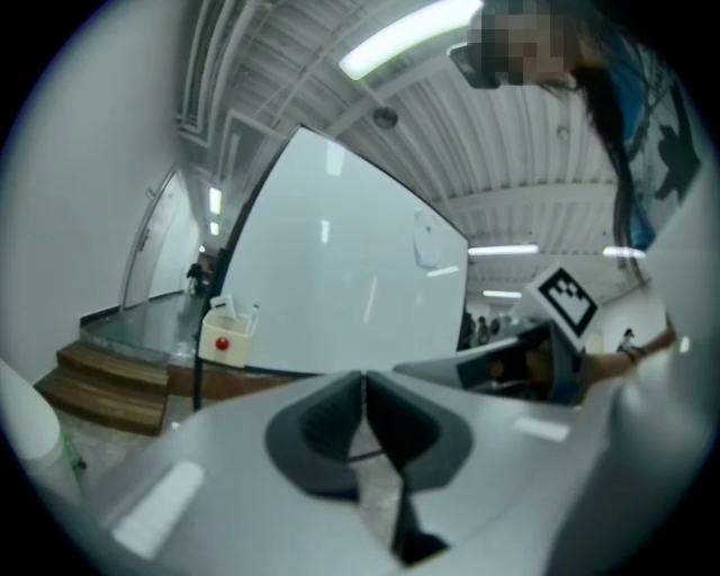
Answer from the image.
The point at (212,204) and the point at (465,248): which one is nearer to the camera?
=> point at (465,248)
Please tell me the depth of the point at (305,200) as seen from the camera. I need it in centimetres.
=> 52.9
The point at (280,336) from the point at (465,248), distance? I need it in centimetres.
=> 119.1
